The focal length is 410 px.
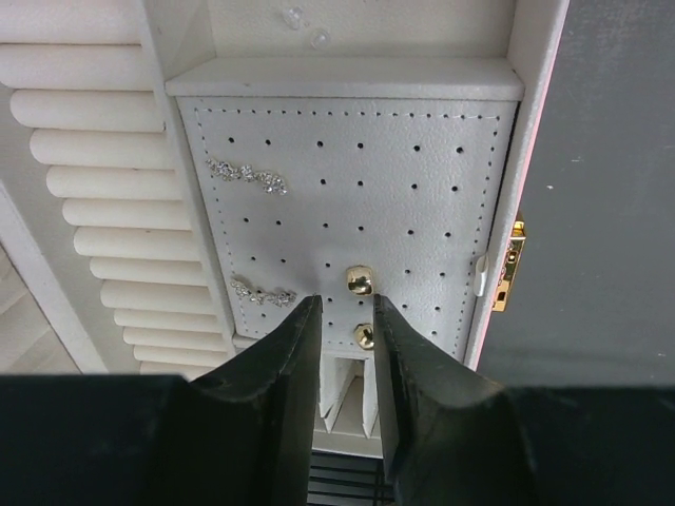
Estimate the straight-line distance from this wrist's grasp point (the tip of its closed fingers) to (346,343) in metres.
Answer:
0.026

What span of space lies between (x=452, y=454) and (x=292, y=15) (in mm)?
133

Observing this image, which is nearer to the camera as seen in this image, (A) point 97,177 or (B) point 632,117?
(A) point 97,177

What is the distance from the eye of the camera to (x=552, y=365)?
0.880ft

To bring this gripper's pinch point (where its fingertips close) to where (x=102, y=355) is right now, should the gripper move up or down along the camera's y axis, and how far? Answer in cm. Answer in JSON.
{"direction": "down", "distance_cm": 3.0}

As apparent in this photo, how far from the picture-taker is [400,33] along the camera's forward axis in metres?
0.130

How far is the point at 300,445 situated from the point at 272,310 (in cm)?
8.6

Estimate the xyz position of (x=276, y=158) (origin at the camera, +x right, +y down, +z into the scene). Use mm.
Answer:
(-20, -29, 127)

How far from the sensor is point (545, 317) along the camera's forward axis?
0.246 metres

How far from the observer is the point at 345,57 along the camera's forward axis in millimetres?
132

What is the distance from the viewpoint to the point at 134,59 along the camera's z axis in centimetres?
12.3

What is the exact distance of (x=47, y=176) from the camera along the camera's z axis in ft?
0.497

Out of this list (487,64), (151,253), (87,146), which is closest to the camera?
(487,64)

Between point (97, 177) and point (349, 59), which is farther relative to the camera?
point (97, 177)

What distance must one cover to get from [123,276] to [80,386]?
0.526ft

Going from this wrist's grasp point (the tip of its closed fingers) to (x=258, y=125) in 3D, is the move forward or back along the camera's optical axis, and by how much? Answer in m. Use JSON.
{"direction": "back", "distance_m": 0.028}

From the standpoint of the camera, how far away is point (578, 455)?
1.19 inches

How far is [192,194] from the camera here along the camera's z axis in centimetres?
13.7

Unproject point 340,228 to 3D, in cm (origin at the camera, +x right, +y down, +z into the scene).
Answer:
(-0.1, -0.8, 13.8)

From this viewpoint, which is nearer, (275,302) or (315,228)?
(315,228)

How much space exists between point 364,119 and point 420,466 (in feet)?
0.289

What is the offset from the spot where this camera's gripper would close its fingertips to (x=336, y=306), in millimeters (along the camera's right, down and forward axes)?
(-3, 1, 9)

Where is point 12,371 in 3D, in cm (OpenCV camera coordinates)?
(-13.8, 4.9, 17.0)

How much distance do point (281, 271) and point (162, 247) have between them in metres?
0.051

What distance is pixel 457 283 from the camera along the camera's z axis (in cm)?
14.2

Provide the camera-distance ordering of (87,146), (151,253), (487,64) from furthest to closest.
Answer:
(151,253) → (87,146) → (487,64)

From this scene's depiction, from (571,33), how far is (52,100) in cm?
19.1
